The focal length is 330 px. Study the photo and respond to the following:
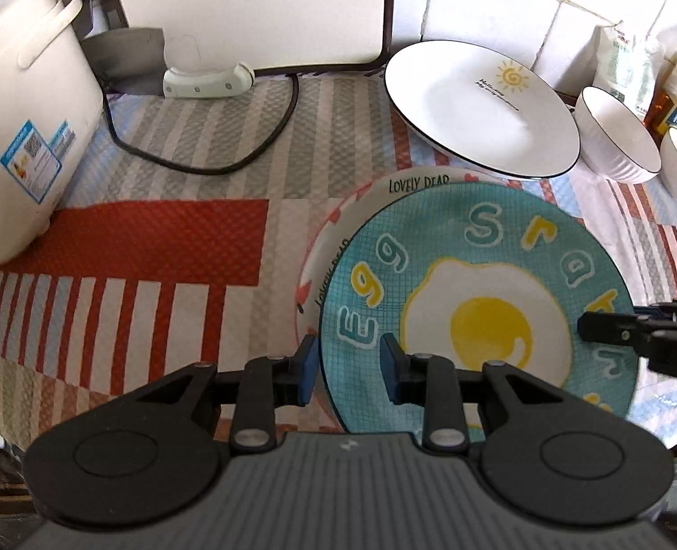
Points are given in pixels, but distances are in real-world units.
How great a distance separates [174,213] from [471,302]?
228 millimetres

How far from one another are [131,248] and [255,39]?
22.9 centimetres

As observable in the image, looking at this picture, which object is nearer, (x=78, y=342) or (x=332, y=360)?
(x=332, y=360)

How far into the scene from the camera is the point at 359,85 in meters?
0.30

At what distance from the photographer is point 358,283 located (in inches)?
6.94

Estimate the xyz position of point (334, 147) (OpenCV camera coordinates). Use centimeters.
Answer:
(-0.4, -10.7, 26.6)

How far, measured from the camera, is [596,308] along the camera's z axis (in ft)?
0.54

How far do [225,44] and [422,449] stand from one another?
0.36 meters

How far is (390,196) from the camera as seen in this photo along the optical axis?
20.0 cm

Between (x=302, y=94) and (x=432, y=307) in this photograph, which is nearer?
(x=432, y=307)

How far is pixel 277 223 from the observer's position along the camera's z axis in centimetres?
24.0

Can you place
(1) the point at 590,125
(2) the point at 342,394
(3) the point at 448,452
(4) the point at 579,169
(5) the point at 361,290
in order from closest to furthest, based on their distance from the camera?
(3) the point at 448,452
(2) the point at 342,394
(5) the point at 361,290
(1) the point at 590,125
(4) the point at 579,169

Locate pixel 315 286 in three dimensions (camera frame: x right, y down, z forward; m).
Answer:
(-0.012, 0.006, 0.173)

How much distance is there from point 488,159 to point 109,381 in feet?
1.17

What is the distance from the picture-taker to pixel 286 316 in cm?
21.5

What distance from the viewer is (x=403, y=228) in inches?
7.73

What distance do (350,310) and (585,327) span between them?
0.14 metres

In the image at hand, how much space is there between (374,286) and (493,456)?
0.432 ft

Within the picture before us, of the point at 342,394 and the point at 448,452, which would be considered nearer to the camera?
the point at 448,452

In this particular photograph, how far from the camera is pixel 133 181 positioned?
25.4 cm

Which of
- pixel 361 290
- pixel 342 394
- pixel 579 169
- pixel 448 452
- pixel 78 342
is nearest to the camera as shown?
pixel 448 452

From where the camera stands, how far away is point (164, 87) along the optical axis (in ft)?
0.91

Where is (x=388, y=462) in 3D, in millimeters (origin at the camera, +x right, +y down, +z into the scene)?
(9, 36, 55)
